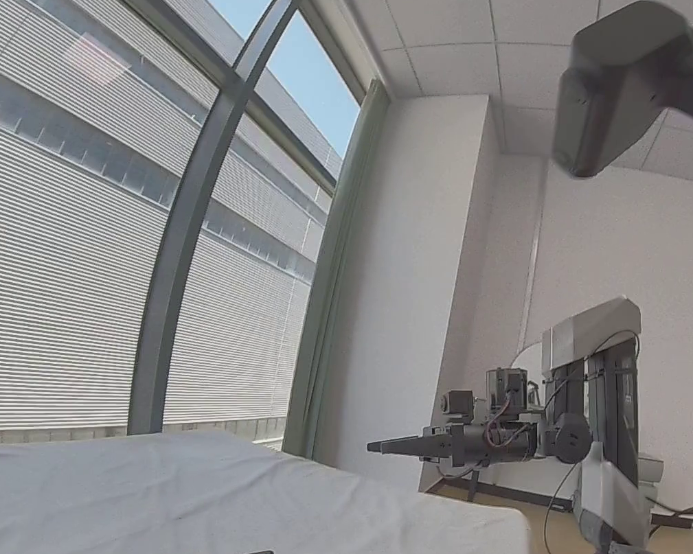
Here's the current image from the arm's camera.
How far is the spot at pixel (422, 346) from where the picture was taken?
2.12 m
How far is the spot at pixel (260, 284) from where the picture was taken?
2.03 m
How far is the spot at pixel (211, 551) from where the picture was taken?
0.56 m
How far is the spot at pixel (299, 429) from where the picture was taken?
2.05 m
How far is the spot at pixel (445, 56) from where the picture was taken?
2.31 m
How far is the spot at pixel (331, 95) from where the picture was taken?
2.58 m
